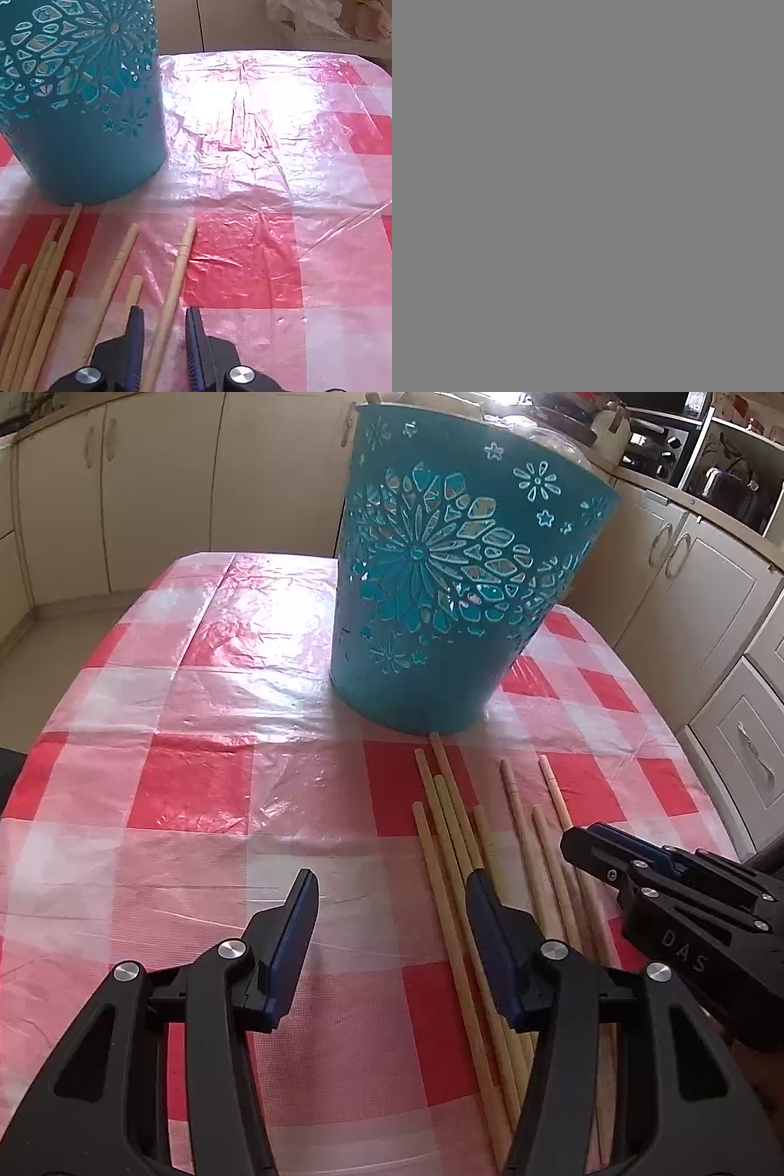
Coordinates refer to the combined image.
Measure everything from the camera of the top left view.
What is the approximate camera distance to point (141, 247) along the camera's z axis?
15.7 centimetres

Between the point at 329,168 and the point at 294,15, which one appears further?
the point at 294,15

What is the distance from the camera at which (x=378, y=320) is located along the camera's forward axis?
11.3cm

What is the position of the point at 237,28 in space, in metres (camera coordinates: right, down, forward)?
(0.147, -0.562, 0.918)

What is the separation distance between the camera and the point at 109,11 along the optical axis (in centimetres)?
11.5

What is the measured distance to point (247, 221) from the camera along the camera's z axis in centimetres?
16.3

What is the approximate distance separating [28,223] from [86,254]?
2.18 inches

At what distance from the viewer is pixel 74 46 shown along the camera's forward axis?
115 mm

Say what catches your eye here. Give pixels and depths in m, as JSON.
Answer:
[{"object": "teal cut-out basket", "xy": [63, 81], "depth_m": 0.123}]

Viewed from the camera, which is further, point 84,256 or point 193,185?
point 193,185

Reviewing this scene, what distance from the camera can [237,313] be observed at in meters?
0.126

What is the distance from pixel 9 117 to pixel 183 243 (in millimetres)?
110

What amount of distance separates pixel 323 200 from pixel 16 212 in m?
0.197

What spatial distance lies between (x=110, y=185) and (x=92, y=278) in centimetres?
5.8

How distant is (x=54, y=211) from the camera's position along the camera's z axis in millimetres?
184

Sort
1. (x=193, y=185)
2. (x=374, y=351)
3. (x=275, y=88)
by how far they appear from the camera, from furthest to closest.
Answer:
(x=275, y=88)
(x=193, y=185)
(x=374, y=351)

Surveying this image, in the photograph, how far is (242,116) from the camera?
9.33 inches

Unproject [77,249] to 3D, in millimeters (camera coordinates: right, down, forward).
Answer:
(-65, 28, 160)
